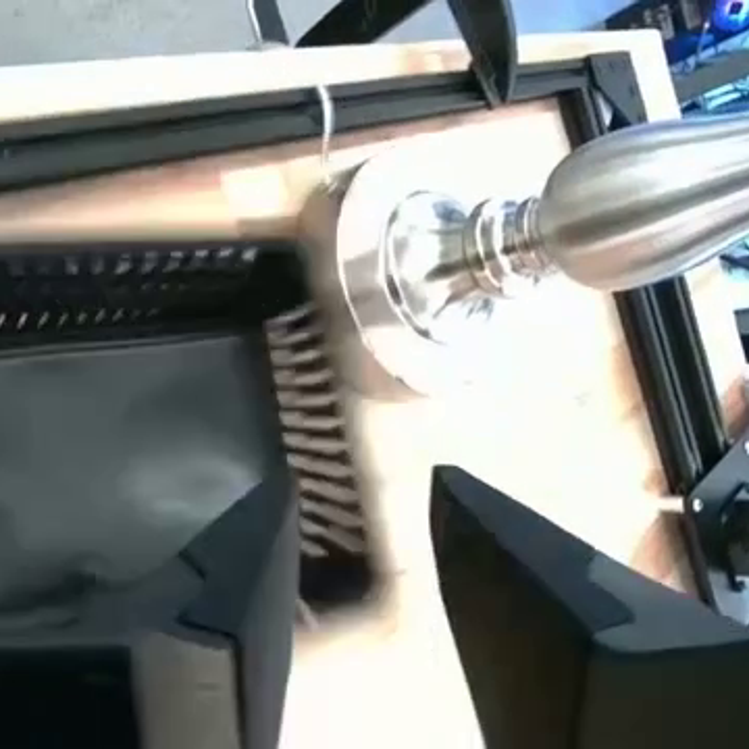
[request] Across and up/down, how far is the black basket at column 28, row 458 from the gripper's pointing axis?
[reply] left: 4.2 inches, down: 2.0 inches
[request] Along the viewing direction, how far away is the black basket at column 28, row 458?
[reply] 9.3 inches
